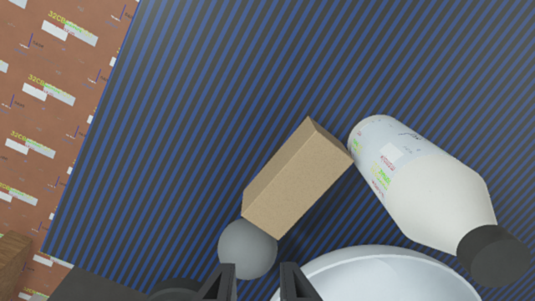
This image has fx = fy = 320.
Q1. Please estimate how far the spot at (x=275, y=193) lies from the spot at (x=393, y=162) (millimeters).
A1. 108

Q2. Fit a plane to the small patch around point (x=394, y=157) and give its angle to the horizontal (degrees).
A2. 90

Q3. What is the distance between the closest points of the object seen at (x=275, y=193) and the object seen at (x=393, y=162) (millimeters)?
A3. 7

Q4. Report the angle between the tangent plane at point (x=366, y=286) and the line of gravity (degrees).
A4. 90

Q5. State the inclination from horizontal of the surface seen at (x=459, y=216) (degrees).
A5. 64

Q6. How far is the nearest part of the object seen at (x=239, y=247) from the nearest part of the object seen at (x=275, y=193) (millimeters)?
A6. 6

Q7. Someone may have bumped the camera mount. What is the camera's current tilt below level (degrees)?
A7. 69

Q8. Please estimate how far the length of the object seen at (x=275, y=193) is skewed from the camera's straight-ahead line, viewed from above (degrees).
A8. 42

